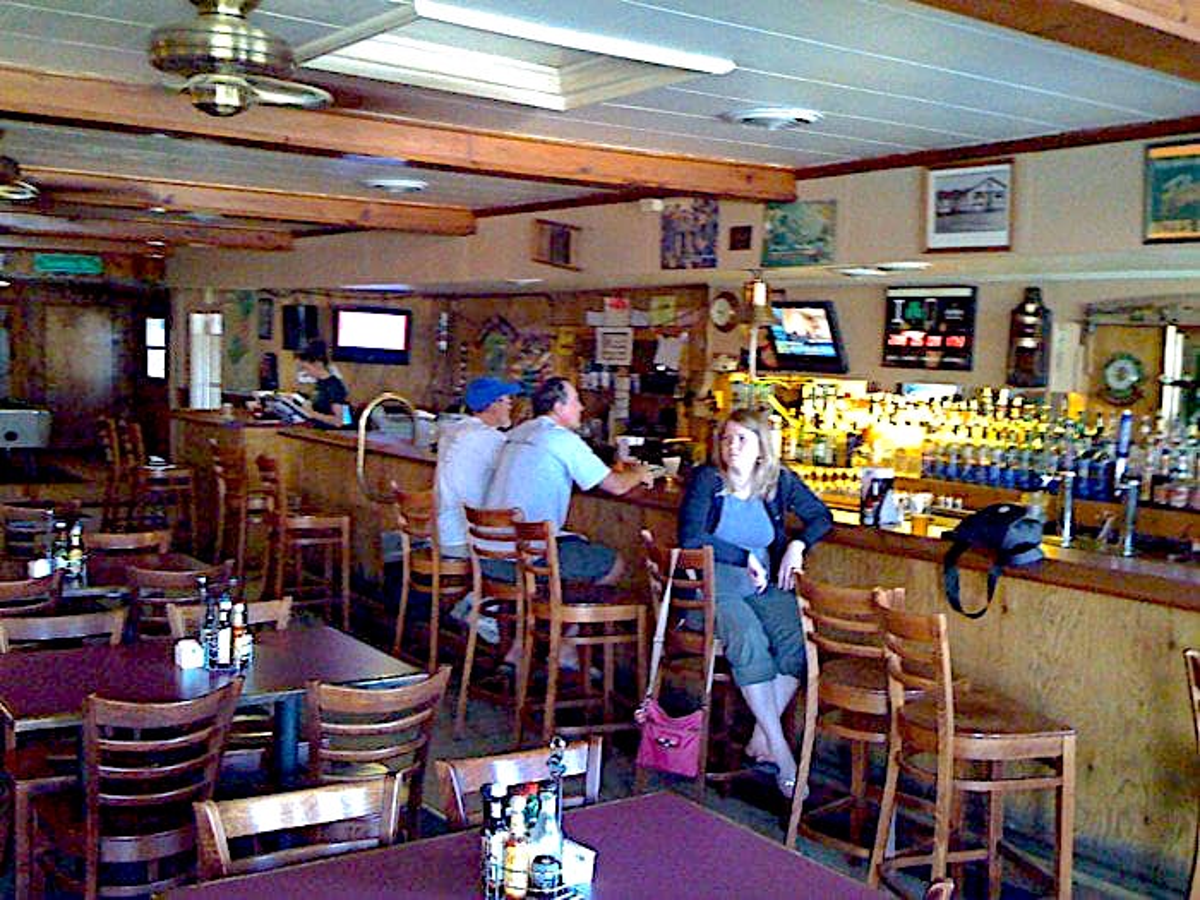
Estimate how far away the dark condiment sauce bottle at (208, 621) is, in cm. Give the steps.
Edge pixels: (208, 576), (206, 666)
Actual size ≈ 26.8 cm
Size in the image = √((208 − 206)² + (666 − 576)²) = 90 px
Focal length ≈ 1300 px
Distance = focal length × actual size ÷ size in the image = 1300 × 26.8 ÷ 90 = 387.1 cm
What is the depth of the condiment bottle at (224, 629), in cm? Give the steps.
Edge pixels: (225, 592), (223, 667)
Actual size ≈ 22.2 cm
Size in the image = √((225 − 223)² + (667 − 592)²) = 75 px
Distance = focal length × actual size ÷ size in the image = 1300 × 22.2 ÷ 75 = 384.8 cm
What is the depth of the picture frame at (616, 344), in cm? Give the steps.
Edge pixels: (615, 327), (615, 366)
Actual size ≈ 27.5 cm
Size in the image = 366 − 327 = 39 px
Distance = focal length × actual size ÷ size in the image = 1300 × 27.5 ÷ 39 = 916.7 cm
